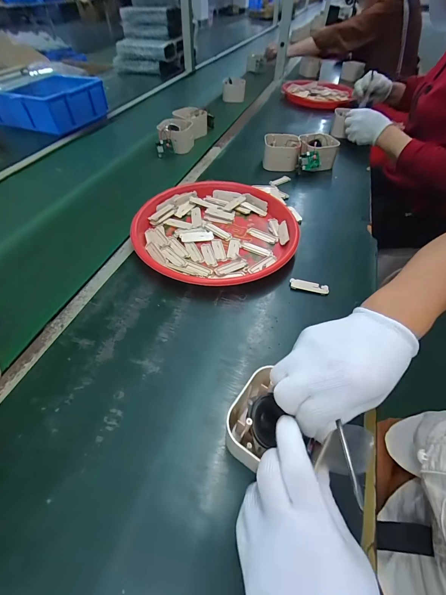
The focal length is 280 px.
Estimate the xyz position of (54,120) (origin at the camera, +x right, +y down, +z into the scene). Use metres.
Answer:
(-0.475, -0.499, 0.785)

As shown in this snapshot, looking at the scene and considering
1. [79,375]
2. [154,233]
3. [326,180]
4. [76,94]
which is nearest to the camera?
[79,375]

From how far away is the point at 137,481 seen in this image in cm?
27.7

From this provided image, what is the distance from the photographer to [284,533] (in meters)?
0.187

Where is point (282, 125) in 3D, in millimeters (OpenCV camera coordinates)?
(200, -578, 934)

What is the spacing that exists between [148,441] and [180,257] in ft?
0.917

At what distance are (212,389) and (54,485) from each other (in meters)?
0.180

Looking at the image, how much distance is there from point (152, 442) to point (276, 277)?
29.3 cm

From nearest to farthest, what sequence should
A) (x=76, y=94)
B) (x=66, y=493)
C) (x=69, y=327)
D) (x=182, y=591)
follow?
(x=182, y=591)
(x=66, y=493)
(x=69, y=327)
(x=76, y=94)

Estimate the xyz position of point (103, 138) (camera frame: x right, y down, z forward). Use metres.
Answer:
(-0.351, -0.468, 0.816)

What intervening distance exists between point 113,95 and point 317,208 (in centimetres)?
140.1

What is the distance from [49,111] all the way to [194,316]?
77.9cm

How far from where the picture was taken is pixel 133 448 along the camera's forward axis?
0.971 ft

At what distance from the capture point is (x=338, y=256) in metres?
0.504

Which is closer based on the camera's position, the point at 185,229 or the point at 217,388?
the point at 217,388

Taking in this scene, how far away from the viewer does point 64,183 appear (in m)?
0.728

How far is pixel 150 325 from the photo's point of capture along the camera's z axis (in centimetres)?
39.3

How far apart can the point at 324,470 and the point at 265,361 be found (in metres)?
0.143

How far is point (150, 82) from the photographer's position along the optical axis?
1.347 m

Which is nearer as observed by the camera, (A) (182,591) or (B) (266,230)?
(A) (182,591)

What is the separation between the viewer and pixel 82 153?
766mm

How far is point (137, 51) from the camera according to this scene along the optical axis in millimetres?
1250

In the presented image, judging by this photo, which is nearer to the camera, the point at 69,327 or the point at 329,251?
the point at 69,327
